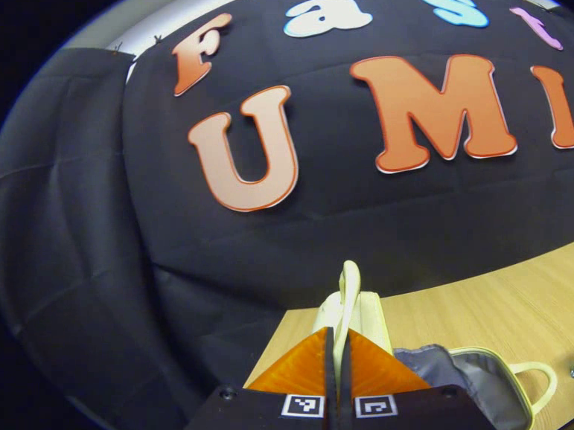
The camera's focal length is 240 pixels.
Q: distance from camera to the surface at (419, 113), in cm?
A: Maybe 37.4 cm.
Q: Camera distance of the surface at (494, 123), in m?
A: 0.325 m.
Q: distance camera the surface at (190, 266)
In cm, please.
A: About 59.7 cm.
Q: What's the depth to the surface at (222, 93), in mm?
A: Looks like 472 mm.
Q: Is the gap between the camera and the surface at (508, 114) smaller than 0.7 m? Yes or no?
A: yes
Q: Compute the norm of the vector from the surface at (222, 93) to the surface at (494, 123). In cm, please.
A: Just about 60.6 cm.
